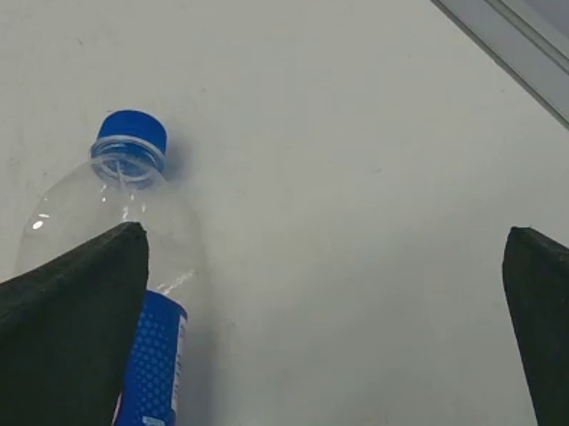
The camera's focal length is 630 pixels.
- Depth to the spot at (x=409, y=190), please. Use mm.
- Depth: 276 mm.
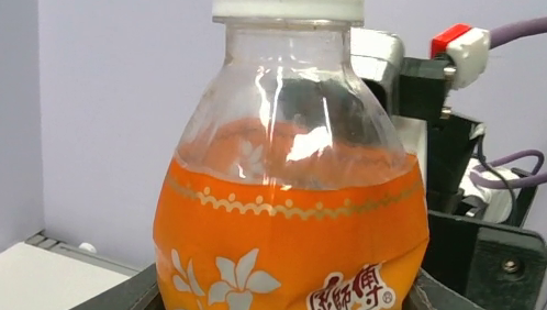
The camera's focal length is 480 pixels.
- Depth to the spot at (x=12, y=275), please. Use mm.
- Depth: 898 mm.
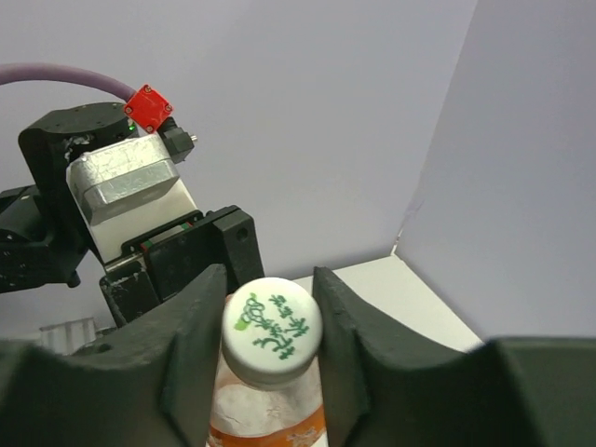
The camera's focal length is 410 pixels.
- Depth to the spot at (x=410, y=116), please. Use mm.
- Depth: 836 mm.
